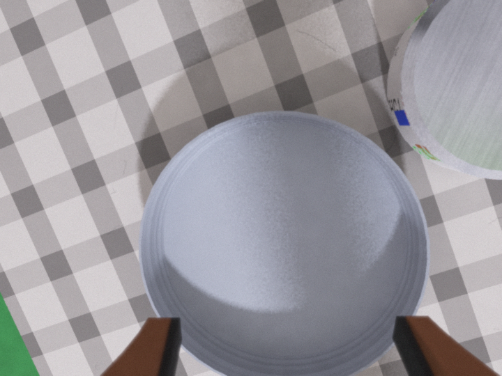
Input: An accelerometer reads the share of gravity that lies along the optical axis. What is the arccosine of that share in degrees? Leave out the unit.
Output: 11
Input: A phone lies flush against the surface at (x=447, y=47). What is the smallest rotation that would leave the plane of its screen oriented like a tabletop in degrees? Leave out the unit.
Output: 0
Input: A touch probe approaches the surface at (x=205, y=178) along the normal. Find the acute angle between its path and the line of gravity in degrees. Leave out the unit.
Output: 0
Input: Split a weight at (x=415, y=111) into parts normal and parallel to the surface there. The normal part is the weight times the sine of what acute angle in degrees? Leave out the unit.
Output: 46
